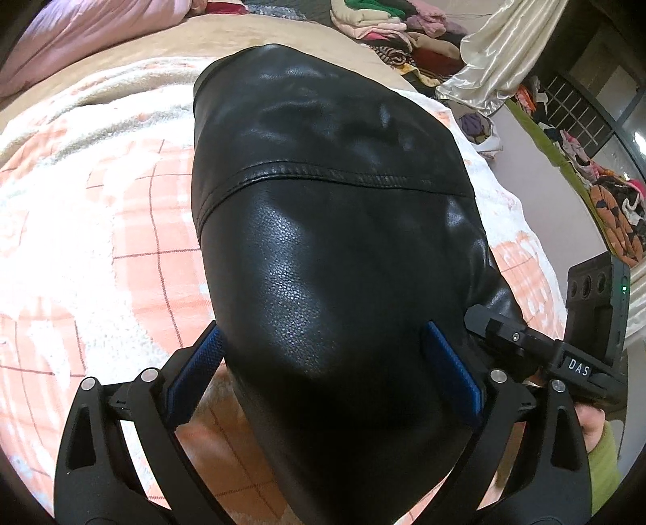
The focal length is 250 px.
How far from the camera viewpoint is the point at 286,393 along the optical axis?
78 millimetres

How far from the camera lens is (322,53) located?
499mm

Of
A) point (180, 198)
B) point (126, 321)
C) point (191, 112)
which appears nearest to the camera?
point (126, 321)

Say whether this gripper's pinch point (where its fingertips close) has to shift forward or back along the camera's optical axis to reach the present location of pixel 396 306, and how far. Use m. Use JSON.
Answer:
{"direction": "back", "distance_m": 0.029}

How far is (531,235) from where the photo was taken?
12.75 inches

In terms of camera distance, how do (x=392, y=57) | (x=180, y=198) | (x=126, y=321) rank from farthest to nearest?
(x=392, y=57)
(x=180, y=198)
(x=126, y=321)

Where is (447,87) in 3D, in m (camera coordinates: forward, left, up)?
(1.210, -0.835, 1.124)

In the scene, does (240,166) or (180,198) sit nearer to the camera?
(240,166)

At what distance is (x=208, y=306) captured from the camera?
139 millimetres

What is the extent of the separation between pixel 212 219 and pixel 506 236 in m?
0.35

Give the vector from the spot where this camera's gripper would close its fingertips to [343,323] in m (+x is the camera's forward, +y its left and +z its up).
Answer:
(-0.042, -0.008, 0.010)

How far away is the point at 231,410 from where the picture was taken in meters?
0.11

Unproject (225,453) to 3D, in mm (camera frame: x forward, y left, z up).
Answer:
(95, 54, -110)

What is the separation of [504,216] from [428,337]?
1.097 ft

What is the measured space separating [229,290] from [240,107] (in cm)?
9.7

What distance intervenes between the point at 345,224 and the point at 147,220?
14.6 centimetres

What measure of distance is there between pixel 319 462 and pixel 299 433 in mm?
17

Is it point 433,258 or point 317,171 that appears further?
point 433,258

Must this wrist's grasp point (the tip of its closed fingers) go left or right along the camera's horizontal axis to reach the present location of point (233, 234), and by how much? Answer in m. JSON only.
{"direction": "left", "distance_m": 0.035}

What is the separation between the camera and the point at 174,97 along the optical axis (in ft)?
0.66

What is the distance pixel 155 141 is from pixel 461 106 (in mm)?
1665

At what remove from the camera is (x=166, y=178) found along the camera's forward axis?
17.2 cm

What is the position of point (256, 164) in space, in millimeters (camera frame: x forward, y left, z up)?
(97, 28, 38)

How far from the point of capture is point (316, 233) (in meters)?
0.10

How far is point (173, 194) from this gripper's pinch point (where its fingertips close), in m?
0.15

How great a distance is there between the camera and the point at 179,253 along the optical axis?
0.483ft

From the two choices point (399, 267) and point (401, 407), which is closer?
point (401, 407)
